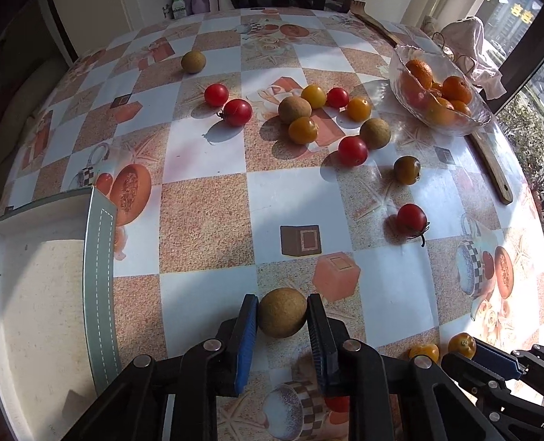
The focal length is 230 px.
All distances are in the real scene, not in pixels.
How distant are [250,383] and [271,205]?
11.5cm

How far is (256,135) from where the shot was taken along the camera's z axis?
177 mm

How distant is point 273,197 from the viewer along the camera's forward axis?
0.517 feet

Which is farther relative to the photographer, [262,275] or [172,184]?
[172,184]

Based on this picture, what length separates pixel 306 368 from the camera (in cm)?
11.9

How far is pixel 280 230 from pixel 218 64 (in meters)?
0.203

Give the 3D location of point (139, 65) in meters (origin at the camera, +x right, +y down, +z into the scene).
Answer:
(-0.178, -0.212, 0.226)

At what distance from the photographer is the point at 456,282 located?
138 mm

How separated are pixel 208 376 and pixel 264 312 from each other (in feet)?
0.168

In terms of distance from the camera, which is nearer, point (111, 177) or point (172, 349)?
point (172, 349)

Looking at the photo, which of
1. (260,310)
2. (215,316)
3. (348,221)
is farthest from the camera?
(348,221)

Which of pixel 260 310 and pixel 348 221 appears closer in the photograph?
pixel 260 310

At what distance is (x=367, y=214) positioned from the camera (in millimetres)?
155

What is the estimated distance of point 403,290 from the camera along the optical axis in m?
0.137

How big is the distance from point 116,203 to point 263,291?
132 mm

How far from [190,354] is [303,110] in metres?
0.171

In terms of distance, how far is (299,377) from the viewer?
11.7cm

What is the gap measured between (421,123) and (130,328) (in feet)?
1.032

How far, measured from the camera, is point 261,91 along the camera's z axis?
0.645 feet

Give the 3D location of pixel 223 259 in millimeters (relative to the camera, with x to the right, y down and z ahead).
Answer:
(-30, 24, 142)

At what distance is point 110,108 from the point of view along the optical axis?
19.5 centimetres

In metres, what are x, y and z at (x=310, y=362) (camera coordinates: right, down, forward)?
(0.023, 0.085, 0.121)

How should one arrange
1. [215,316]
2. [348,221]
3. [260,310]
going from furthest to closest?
[348,221], [215,316], [260,310]
